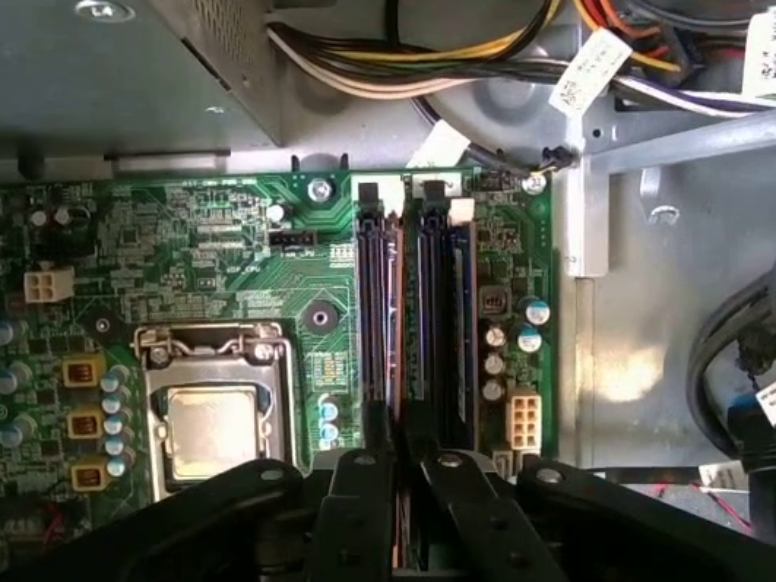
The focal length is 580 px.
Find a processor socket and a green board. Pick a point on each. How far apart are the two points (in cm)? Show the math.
Processor socket: pixel (219, 379), depth ≈ 19.6 cm
Green board: pixel (161, 252), depth ≈ 19.6 cm
Gap in the image plane ≈ 4.8 cm
Depth gap = 19.6 - 19.6 = 0.0 cm
Total distance = sqrt(gap in the image plane^2 + depth gap^2) = sqrt(4.8^2 + 0.0^2) = 4.8 cm
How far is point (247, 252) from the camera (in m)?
0.196
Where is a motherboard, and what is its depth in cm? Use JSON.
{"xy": [100, 344], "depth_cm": 19.9}
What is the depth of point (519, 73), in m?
0.188
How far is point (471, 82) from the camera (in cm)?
20.2
